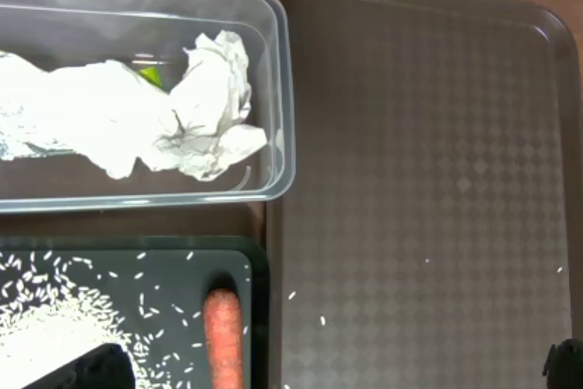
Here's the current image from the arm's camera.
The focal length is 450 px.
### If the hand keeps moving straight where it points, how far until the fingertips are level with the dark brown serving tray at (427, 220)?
11.1 inches

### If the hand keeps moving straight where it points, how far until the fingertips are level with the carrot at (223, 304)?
7.4 inches

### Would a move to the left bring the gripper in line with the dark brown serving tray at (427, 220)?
no

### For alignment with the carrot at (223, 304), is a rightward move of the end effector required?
no

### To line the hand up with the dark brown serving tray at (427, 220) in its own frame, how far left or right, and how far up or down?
right by 3.2 inches; down by 4.6 inches

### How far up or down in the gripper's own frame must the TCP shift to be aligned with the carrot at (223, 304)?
down by 5.2 inches

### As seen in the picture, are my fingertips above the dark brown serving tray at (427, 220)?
no

